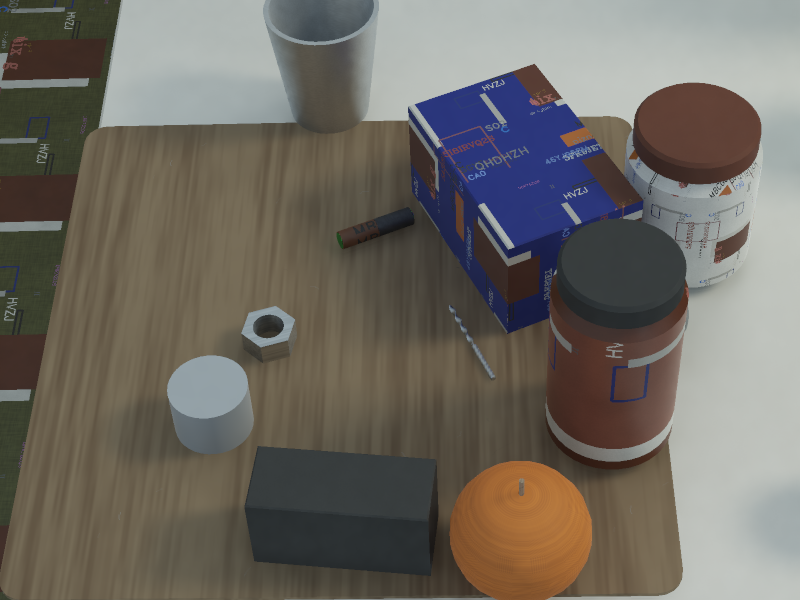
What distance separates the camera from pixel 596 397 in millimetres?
810

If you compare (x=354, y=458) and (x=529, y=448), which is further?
(x=529, y=448)

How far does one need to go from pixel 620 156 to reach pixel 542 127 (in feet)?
0.31

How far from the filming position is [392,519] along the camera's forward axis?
31.00 inches

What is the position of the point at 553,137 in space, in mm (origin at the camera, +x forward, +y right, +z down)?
(922, 82, -87)

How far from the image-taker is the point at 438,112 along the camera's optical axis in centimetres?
93.8

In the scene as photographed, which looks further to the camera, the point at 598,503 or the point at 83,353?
the point at 83,353

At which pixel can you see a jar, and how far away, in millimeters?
(698, 173), 868 millimeters

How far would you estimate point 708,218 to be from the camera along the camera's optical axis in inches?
34.99

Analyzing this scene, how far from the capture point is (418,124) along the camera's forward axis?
3.075 feet

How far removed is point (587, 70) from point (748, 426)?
0.28m

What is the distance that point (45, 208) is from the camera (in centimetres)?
231.5

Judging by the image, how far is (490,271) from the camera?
2.979 ft

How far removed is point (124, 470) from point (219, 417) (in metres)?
0.06

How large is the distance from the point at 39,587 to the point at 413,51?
1.411ft

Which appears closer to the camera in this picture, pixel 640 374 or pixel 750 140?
pixel 640 374

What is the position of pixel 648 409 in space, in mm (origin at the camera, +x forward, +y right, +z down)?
(820, 118, 52)

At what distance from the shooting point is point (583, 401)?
817 mm
